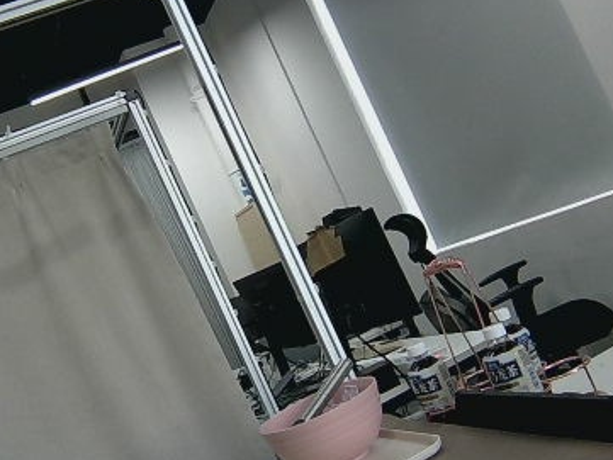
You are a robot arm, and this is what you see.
What's the camera's distance to the spot at pixel <583, 396>, in metres?
Answer: 0.89 m
Which is at less depth: the spot at pixel <428, 421> or the spot at pixel <4, 459>?
Answer: the spot at pixel <428, 421>
Less than 1.2 m between the lens and the spot at pixel <43, 301>?
Answer: no
